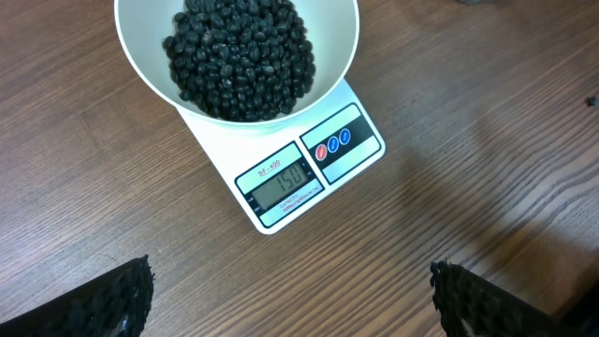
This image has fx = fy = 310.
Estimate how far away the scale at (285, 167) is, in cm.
30.2
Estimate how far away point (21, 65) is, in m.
0.278
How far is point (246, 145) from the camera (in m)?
0.276
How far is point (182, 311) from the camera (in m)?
0.272
